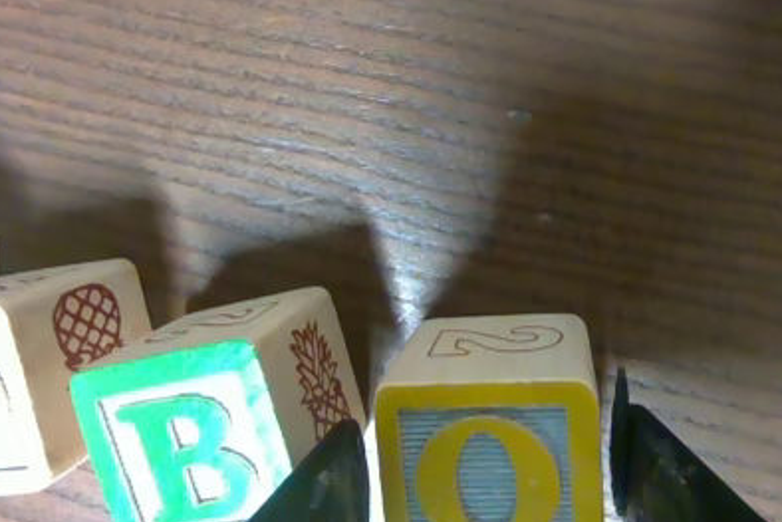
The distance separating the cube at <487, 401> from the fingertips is 0.018 metres.
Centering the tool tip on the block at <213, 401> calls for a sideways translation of 0.036 metres left.
